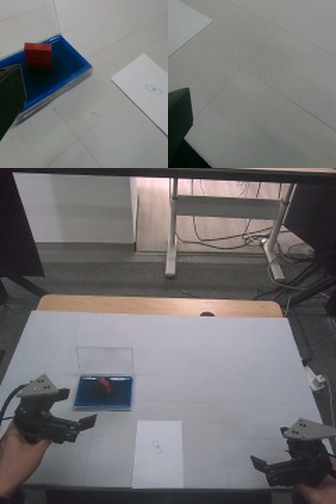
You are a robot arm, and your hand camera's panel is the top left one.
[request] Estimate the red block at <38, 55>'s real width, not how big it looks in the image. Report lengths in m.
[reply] 0.032
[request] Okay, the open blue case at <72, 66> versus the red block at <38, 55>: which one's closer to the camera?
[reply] red block
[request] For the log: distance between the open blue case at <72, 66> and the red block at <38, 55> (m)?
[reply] 0.058
